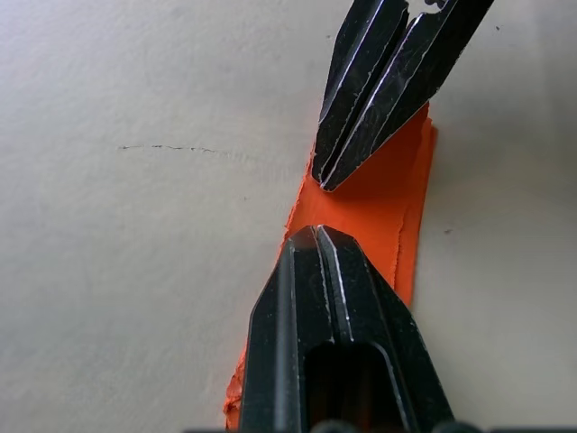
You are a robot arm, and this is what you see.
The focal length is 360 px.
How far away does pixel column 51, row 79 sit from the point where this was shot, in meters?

0.130 meters

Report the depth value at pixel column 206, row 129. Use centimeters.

12.3 centimeters

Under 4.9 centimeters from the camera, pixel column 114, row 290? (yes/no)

no

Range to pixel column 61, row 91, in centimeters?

12.8 centimeters

